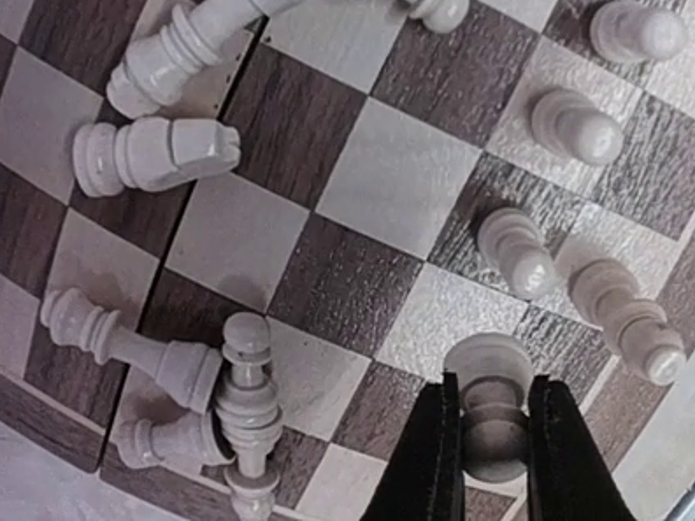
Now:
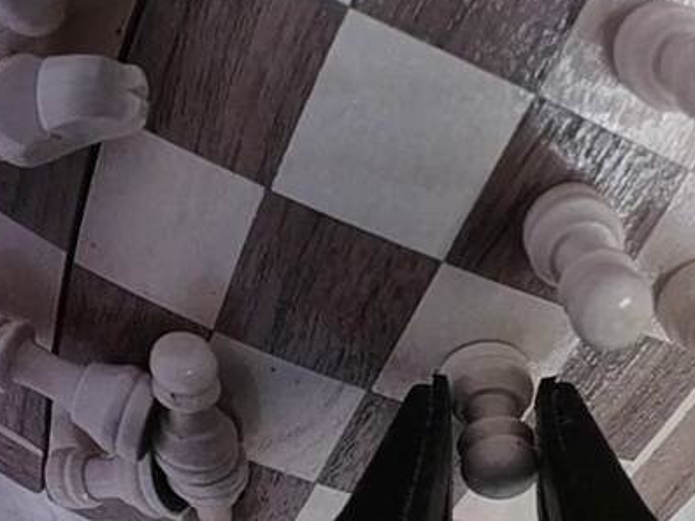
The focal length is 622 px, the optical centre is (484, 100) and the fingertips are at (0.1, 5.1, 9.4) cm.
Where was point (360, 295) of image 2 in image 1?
[370, 286]
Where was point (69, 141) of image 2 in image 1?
[186, 174]
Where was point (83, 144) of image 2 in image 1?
[191, 178]
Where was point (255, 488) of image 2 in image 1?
[282, 448]
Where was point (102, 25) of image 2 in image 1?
[204, 101]
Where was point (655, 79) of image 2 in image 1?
[556, 138]
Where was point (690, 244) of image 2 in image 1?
[592, 250]
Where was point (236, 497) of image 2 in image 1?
[272, 446]
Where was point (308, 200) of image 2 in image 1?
[338, 219]
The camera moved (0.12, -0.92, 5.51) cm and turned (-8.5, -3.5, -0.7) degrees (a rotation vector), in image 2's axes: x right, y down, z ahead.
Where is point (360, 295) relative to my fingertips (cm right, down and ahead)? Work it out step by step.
Same point in image 1: (370, 286)
Lens distortion: small
Without the rotation = (370, 286) rotated by (8.5, 3.5, 0.7) degrees = (410, 187)
Shift in y = 187 - 295 = -108 px
Pixels from centre = 187 - 100 = 87 px
Depth = (focal length × move down - pixels from centre × move ahead) / shift = (622 × (-0.92) - 87 × 5.51) / (-108) = (-572.24 - 479.37) / (-108) = -1051.61 / (-108) = 9.7 cm
Right of the camera ≈ -2.0 cm
Down from the camera ≈ 3.2 cm
From the fingertips = (right, down, depth) - fingertips = (-2.0, 3.2, 9.7) - (0.1, 5.1, 9.4) = (-2.1, -1.9, 0.3) cm
Between the fingers? maybe
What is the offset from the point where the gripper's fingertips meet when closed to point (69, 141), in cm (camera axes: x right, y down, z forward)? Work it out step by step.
Same point in image 1: (186, 174)
Lens distortion: too large to triangulate
Depth by eye ≈ 7.5 cm
Right of the camera ≈ -5.9 cm
Down from the camera ≈ 0.6 cm
From the fingertips = (right, down, depth) - fingertips = (-5.9, 0.6, 7.5) - (0.1, 5.1, 9.4) = (-6.0, -4.5, -1.9) cm
Between the fingers? no
